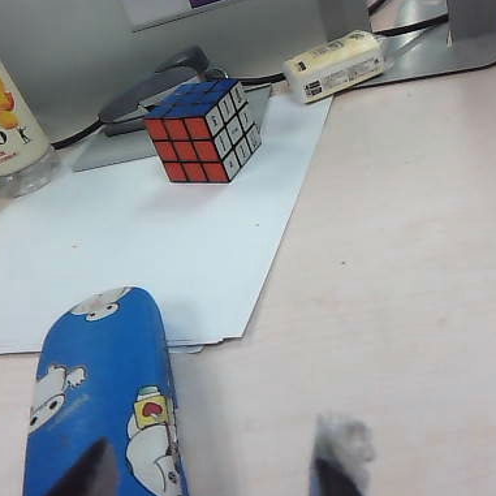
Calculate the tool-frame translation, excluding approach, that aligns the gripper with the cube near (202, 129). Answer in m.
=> Left by 0.043 m, then down by 0.085 m
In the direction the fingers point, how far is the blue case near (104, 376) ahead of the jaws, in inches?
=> 4.7 in
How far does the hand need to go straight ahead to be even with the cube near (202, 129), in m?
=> 0.326 m
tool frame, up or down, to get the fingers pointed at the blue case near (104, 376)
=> Down
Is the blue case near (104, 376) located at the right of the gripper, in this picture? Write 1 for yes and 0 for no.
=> 0
